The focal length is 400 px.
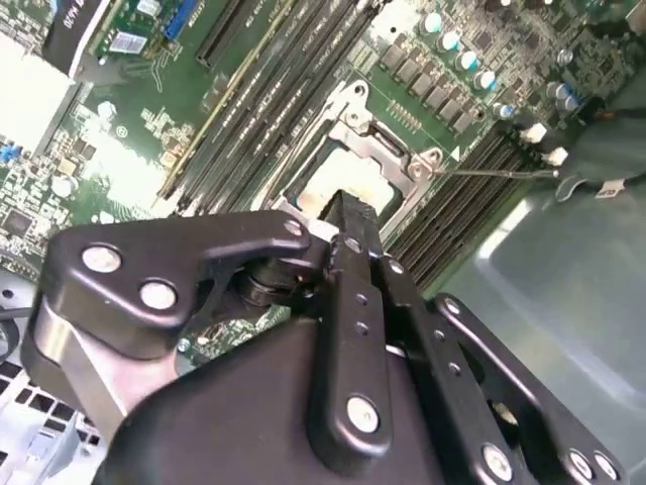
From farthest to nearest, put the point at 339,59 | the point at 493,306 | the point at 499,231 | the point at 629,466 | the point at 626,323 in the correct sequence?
the point at 499,231, the point at 493,306, the point at 339,59, the point at 626,323, the point at 629,466

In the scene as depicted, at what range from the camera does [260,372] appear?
7.2 centimetres

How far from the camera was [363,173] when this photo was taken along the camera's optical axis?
21.7 centimetres

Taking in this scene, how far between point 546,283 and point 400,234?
0.268 feet

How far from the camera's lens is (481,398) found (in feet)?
0.273

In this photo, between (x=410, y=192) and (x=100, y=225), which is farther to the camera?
(x=410, y=192)

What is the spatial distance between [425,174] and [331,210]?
0.084 m

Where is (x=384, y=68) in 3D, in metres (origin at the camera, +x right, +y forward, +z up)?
(0.032, 0.204, 0.088)

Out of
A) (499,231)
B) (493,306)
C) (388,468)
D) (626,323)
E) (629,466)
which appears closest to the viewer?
(388,468)

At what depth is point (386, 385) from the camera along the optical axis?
7.4 cm

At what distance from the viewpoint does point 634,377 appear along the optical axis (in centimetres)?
14.9

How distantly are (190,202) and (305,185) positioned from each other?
2.45 inches

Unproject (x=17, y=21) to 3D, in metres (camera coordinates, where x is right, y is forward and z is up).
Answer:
(-0.135, 0.176, 0.097)

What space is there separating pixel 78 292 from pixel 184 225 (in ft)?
0.099

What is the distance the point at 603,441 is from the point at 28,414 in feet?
0.949

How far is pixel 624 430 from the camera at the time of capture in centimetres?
14.2

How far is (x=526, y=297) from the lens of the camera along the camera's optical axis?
0.678 feet

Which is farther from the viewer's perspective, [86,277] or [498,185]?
[498,185]

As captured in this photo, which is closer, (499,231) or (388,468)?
(388,468)

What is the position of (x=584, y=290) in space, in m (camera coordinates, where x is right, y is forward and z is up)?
(0.123, 0.184, -0.024)

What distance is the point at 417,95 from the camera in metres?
0.208

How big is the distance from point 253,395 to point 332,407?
14 mm

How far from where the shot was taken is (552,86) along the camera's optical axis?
0.716ft
